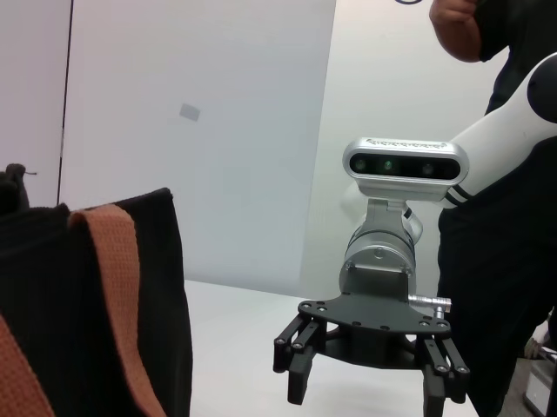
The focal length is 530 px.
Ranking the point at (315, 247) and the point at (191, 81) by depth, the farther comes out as the point at (315, 247).
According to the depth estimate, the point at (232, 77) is 836 millimeters from the camera.
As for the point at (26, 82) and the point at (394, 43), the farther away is the point at (394, 43).
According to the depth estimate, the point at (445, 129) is 1733 millimeters from the camera.
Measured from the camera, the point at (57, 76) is 822 millimeters away.
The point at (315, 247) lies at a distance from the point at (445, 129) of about 575 millimeters.
